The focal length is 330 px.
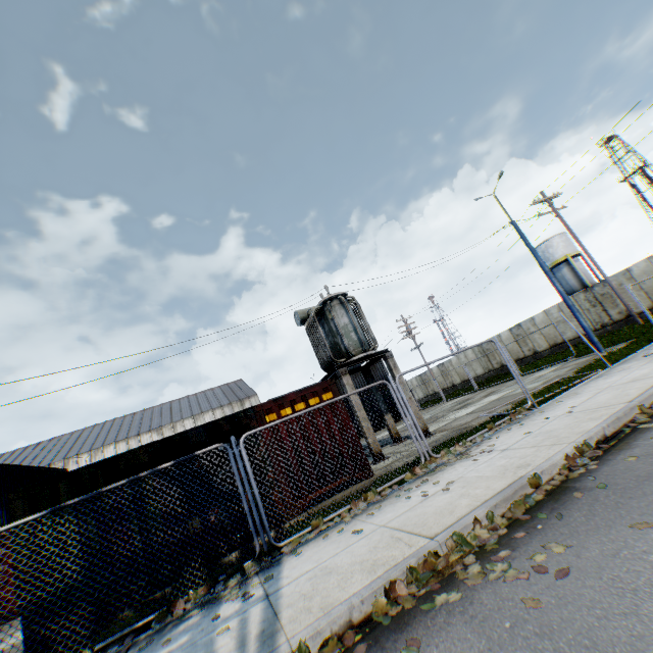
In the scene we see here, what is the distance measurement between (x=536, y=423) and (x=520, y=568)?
5.07 m

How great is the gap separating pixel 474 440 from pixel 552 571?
5.16m

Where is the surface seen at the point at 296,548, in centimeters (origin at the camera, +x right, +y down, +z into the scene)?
(-53, 392, 576)

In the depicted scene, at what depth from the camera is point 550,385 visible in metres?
11.4

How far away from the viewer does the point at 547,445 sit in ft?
18.0

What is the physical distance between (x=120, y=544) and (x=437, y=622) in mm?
7181

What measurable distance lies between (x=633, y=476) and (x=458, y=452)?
12.4 ft

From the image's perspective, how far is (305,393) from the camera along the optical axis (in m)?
9.66

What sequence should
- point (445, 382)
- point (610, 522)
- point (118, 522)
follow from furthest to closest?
point (445, 382), point (118, 522), point (610, 522)

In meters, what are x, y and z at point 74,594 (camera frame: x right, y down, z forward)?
(-5.04, 5.37, 6.54)

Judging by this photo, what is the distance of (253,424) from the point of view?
8836 mm

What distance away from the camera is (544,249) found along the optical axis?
4166 centimetres

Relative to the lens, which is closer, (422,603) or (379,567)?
(422,603)

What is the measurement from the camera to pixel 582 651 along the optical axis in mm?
2031

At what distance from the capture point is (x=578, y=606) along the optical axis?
7.77 ft

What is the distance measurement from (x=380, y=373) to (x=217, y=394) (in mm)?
35556

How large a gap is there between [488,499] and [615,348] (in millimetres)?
14767

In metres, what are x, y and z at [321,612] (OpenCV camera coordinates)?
(-0.05, 2.92, 3.33)

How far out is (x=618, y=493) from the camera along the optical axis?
358cm

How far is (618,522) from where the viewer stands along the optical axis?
10.1 ft

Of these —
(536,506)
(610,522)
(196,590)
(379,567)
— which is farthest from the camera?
(196,590)

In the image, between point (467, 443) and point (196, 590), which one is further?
point (467, 443)
